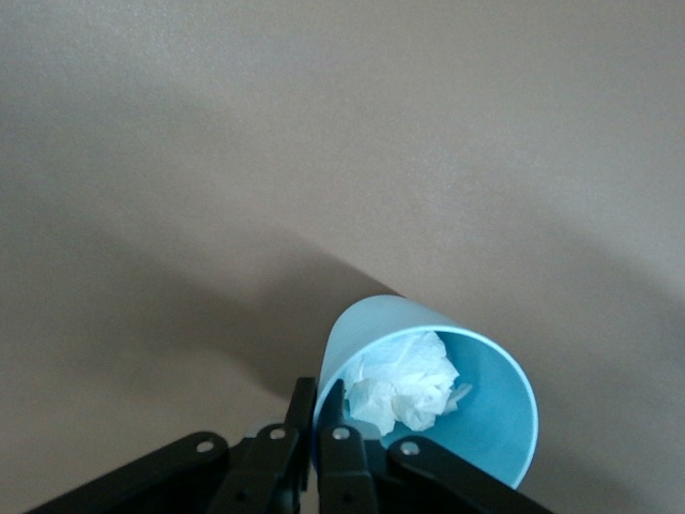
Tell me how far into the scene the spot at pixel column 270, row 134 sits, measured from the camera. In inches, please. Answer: 7.2 in
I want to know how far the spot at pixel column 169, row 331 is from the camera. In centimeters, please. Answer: 19.7 cm
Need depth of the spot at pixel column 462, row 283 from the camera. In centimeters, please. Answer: 20.6 cm
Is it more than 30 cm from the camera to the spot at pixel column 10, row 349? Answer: no
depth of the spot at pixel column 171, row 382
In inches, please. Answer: 7.9 in
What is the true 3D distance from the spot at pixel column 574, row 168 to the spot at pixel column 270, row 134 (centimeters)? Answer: 14.6 cm
